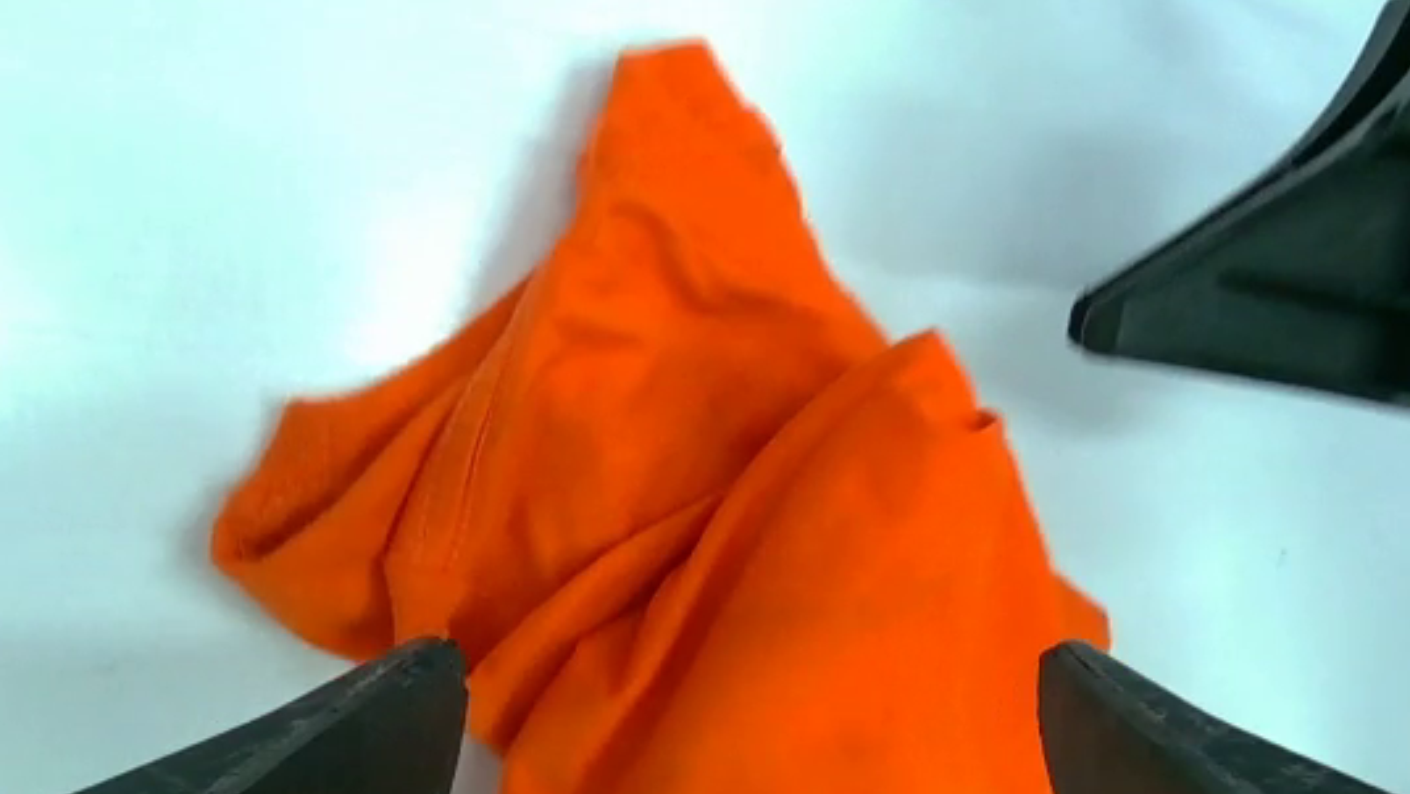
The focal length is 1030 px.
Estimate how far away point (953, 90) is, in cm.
32.4
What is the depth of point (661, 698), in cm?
23.4
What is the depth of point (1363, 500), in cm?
51.0
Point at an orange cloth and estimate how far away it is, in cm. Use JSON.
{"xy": [714, 527], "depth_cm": 24.1}
